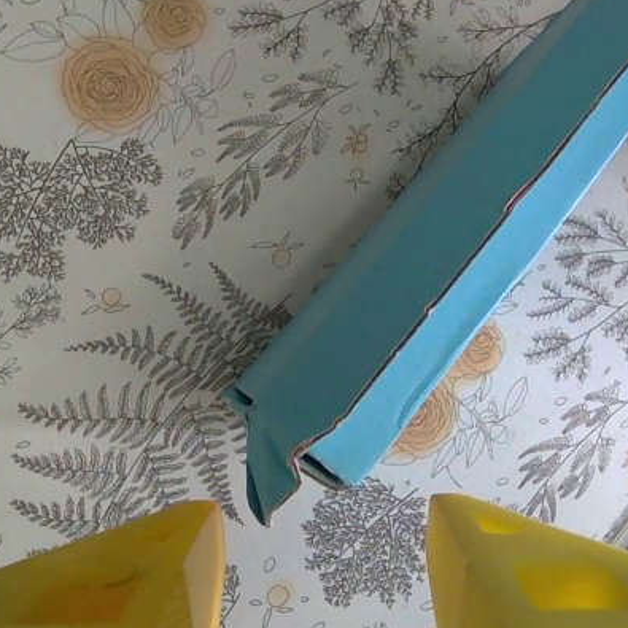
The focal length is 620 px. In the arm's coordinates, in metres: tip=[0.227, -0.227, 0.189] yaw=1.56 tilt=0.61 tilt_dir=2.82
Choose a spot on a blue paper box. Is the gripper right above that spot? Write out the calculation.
Blue paper box: pixel (576, 62)
Going straight down, the gripper lands at: (240, 432)
Error right in the image: about 0.079 m
Error up in the image: about 0.104 m
Image right, in the arm's axes = (cos(yaw), sin(yaw)) = (cos(1.56), sin(1.56)) = (0.011, 1.000)
Image up, in the arm's axes = (-sin(yaw), cos(yaw)) = (-1.000, 0.011)
Move = error right * image right + error up * image up = 0.079 * (0.011, 1.000) + 0.104 * (-1.000, 0.011) = (-0.103, 0.080) m
Target = tip + move = (0.227, -0.227) + (-0.103, 0.080) = (0.124, -0.147) m
Distance to move = sqrt((-0.103)^2 + 0.080^2) = 0.130 m
Lined up (within 0.02 m)? 0.130 >= 0.02, so no
